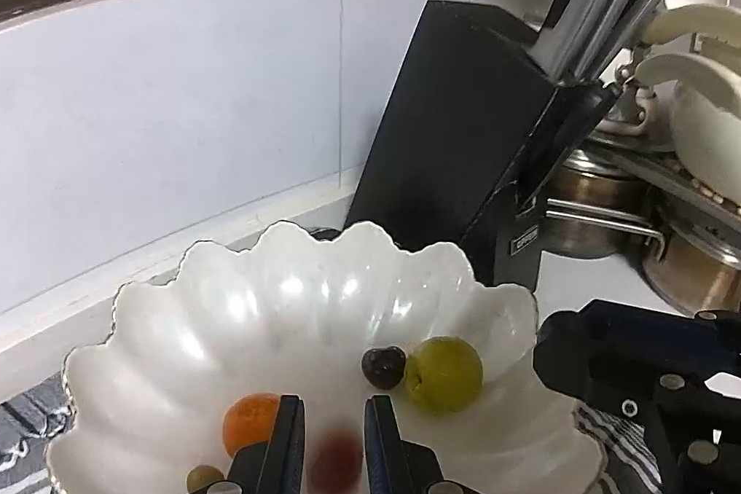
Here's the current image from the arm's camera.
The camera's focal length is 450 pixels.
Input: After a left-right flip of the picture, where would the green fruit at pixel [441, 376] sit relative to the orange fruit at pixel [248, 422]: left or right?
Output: left
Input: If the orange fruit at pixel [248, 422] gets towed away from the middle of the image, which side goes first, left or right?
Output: left
